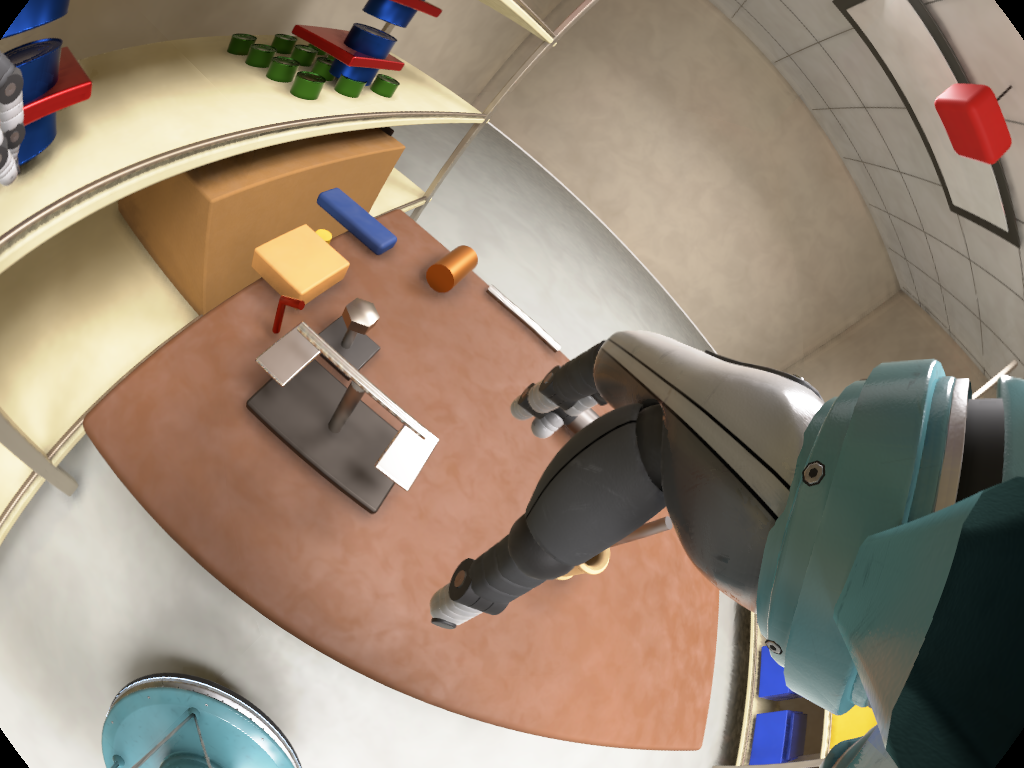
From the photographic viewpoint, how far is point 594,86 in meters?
3.43

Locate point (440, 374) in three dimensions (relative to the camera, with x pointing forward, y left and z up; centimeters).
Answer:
(51.8, 10.1, 1.3)

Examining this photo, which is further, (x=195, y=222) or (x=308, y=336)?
(x=195, y=222)

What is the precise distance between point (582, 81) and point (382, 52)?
13.225ft

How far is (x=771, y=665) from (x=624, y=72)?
583.1 cm

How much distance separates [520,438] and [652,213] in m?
4.69

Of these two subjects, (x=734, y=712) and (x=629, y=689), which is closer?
(x=629, y=689)

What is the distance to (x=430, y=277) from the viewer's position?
22.98 inches

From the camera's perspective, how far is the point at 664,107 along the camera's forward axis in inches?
131.02

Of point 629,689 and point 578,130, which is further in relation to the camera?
point 578,130

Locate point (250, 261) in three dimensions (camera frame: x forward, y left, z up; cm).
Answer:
(81.5, 72.5, 34.0)

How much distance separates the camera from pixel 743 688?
5.561 ft

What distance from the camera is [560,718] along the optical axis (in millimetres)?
339

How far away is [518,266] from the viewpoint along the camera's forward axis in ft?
7.84

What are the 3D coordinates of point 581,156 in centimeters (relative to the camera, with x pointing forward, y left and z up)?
(406.1, -88.3, 289.0)

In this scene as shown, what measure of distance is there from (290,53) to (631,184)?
14.054 feet

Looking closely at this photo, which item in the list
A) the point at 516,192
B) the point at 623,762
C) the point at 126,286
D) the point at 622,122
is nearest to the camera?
the point at 126,286

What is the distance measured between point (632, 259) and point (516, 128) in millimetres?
2310

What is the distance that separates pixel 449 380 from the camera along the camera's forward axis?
1.717 ft

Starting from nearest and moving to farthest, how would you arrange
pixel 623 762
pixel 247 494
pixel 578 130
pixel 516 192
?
pixel 247 494
pixel 623 762
pixel 516 192
pixel 578 130

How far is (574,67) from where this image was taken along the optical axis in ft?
10.93

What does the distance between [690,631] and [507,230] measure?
8.577 feet

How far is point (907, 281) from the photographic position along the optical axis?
112.85 inches
